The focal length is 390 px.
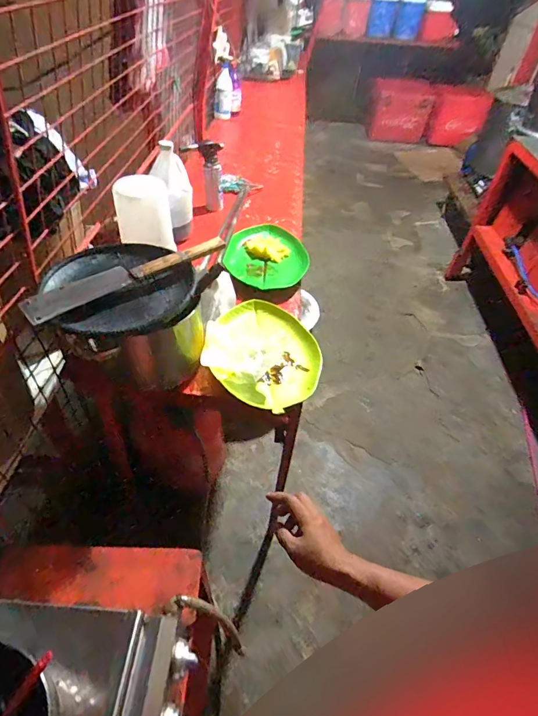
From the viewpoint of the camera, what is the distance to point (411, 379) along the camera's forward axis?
2127mm

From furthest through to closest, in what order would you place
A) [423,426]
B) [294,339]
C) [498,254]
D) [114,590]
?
[498,254]
[423,426]
[294,339]
[114,590]

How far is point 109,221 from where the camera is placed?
1.11 metres

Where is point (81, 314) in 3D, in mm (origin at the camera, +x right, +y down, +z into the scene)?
(-356, -82, 732)

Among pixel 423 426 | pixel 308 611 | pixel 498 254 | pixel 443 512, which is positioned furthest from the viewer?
pixel 498 254

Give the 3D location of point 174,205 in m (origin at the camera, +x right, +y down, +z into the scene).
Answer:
(-0.283, -0.454, 1.151)

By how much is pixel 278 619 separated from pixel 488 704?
2.702ft

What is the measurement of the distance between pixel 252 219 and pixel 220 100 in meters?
1.25

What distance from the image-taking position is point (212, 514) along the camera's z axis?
1.39 meters

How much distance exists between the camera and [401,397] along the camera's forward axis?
2.13m

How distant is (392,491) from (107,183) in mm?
1515

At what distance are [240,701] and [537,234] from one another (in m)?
2.49

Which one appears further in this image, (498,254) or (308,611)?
(498,254)

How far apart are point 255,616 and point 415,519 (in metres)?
0.71

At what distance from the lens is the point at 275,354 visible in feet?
3.03

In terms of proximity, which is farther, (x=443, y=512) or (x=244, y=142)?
(x=244, y=142)

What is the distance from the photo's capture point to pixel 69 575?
746 mm

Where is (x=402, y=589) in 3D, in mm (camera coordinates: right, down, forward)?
(161, 280, 468)

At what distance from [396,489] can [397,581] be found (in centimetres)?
123.6

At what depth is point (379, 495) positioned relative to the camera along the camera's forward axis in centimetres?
160.2

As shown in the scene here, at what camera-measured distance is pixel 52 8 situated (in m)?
0.61

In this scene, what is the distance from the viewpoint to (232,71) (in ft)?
7.40

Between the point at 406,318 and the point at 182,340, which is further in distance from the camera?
the point at 406,318
